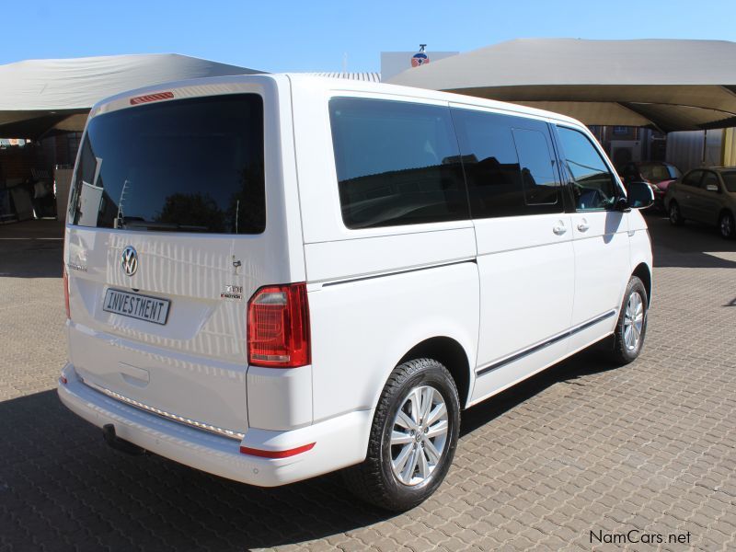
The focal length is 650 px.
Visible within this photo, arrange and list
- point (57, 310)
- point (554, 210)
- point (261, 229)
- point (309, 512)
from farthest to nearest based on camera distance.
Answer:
point (57, 310)
point (554, 210)
point (309, 512)
point (261, 229)

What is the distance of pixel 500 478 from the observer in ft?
11.9

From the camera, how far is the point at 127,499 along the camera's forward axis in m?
3.45

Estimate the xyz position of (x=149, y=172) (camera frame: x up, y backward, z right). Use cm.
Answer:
(48, -303, -101)

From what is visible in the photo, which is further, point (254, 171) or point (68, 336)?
point (68, 336)

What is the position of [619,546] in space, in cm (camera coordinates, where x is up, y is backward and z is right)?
(-123, -298, 115)

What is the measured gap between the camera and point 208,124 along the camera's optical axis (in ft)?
9.21

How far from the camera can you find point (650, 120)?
24.2 metres

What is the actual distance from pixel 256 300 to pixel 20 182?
22.8 m

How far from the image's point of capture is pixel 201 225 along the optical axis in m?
2.77

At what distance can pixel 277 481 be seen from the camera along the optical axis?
2.57 metres

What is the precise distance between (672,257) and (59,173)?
18.1 m

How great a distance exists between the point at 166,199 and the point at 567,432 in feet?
9.53

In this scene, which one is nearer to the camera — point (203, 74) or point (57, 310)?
point (57, 310)

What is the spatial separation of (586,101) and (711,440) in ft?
59.6

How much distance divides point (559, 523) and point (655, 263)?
33.0ft

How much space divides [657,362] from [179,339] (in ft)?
14.8

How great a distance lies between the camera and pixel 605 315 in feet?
16.6

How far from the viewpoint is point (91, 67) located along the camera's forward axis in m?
16.3

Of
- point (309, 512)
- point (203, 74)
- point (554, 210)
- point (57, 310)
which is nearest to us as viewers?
point (309, 512)

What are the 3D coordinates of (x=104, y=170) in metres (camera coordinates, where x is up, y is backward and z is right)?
(0.53, -3.29, -1.33)

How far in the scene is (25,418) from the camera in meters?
4.57

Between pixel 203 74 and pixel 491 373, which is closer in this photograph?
pixel 491 373
